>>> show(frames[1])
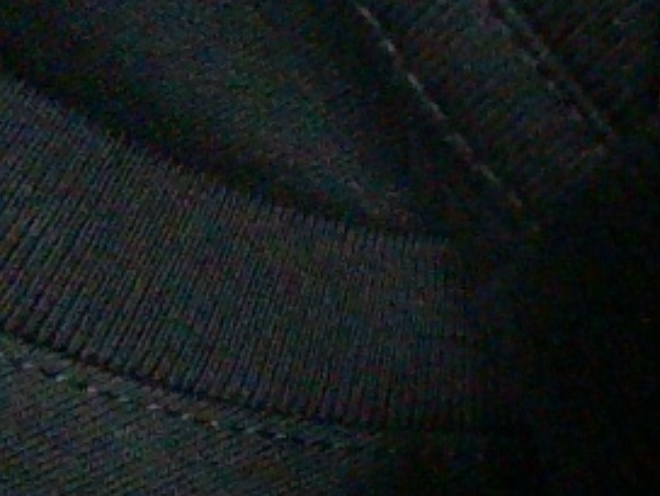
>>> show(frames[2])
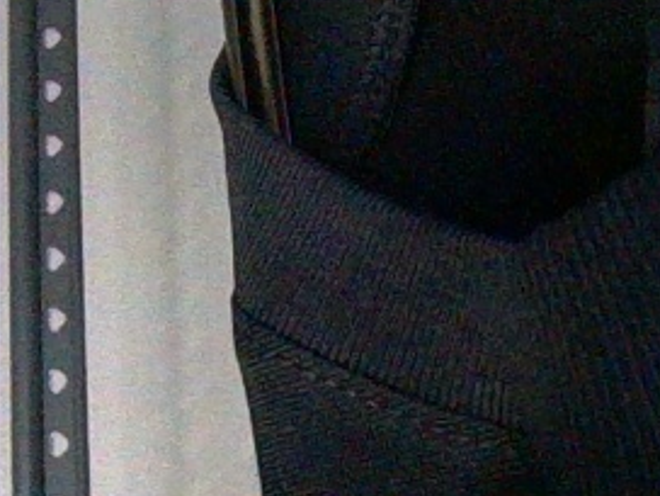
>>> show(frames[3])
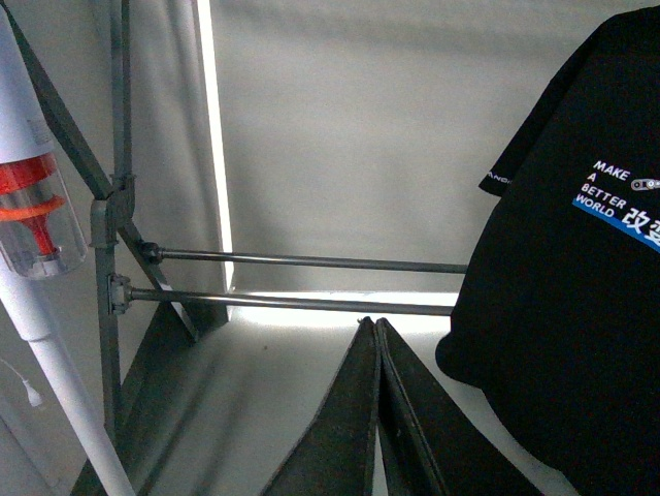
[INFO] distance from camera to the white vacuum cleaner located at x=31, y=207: 49.2 cm
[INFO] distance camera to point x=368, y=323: 9.3 cm
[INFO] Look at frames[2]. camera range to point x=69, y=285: 91.3 cm
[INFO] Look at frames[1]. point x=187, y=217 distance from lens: 9.4 cm
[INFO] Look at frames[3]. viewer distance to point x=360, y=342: 8.7 cm
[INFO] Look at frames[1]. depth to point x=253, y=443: 8.8 cm
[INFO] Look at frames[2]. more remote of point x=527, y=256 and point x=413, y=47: point x=413, y=47
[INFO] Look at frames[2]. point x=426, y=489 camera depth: 9.3 cm
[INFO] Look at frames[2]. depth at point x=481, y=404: 8.5 cm
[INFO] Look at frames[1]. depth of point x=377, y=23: 7.1 cm
